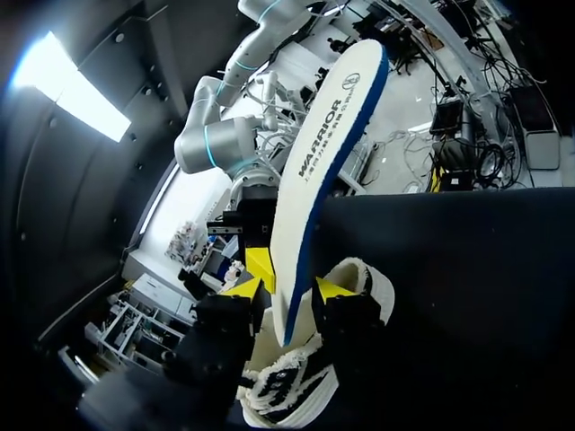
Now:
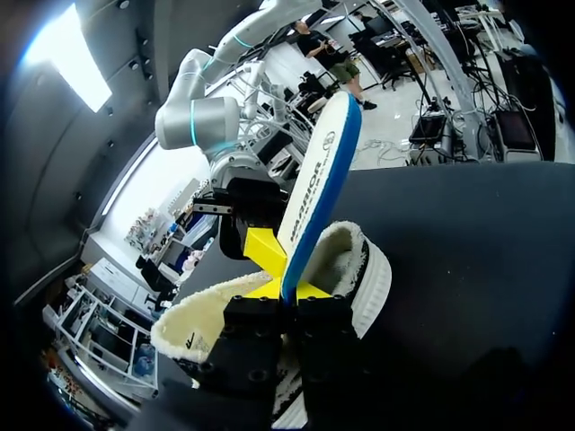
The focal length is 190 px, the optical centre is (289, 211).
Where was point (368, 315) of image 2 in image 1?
hidden
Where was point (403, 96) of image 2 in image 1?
[420, 79]
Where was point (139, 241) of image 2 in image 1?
[180, 254]
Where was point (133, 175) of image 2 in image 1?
[166, 193]
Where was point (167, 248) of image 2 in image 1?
[208, 258]
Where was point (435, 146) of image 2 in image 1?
[455, 136]
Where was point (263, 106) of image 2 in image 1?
[283, 112]
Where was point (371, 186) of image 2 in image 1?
[378, 218]
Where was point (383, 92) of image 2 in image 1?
[399, 77]
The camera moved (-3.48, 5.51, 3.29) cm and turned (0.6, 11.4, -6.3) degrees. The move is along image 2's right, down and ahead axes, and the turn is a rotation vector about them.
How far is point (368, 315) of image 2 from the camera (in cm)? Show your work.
In image 1: hidden, so can't triangulate
Depth ≈ 9.3 cm
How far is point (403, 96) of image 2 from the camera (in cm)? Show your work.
In image 1: (420, 79)
Lens distortion: too large to triangulate
Depth ≈ 194.0 cm
